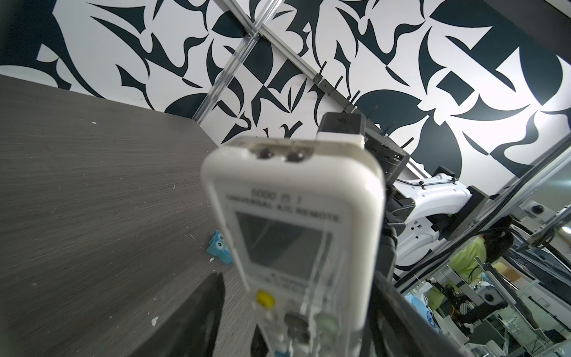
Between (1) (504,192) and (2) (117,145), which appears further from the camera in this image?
(1) (504,192)

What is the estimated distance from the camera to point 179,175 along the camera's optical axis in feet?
1.690

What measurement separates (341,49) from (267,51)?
29.2 cm

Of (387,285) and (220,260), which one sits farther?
(220,260)

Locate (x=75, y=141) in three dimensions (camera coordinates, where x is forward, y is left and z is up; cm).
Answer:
(37.5, 40.9, 5.0)

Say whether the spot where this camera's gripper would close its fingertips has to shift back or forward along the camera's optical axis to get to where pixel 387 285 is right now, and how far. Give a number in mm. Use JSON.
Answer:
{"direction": "back", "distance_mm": 17}

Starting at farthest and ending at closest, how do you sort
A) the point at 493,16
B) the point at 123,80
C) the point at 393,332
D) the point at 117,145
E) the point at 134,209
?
the point at 493,16
the point at 123,80
the point at 117,145
the point at 134,209
the point at 393,332

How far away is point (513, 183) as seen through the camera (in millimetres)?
620

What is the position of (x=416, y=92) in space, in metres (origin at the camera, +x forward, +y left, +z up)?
(0.678, -0.419, 0.245)

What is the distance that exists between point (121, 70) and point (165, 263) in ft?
1.722

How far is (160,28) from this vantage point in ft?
1.831

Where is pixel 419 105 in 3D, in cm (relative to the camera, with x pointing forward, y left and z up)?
(67.7, -43.0, 20.6)

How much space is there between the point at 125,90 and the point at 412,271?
105.5 centimetres

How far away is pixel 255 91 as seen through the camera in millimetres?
826

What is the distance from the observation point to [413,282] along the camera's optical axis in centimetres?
68.3

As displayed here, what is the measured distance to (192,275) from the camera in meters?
0.350

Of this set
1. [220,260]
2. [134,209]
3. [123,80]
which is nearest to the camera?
[134,209]

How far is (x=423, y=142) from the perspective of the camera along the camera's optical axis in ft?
2.227

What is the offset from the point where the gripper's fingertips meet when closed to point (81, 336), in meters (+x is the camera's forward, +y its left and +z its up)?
(0.122, 0.226, -0.116)

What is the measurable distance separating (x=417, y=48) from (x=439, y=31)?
76 mm

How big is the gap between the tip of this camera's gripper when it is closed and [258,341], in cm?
3.9

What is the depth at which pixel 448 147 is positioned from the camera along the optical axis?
0.661m

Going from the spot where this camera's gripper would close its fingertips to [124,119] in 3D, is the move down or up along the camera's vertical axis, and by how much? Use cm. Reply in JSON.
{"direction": "up", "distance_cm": 17.7}

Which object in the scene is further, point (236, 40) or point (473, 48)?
point (236, 40)

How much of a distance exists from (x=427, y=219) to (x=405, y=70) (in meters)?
0.509

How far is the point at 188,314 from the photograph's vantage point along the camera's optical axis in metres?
0.066

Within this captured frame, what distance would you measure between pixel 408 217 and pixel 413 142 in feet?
1.578
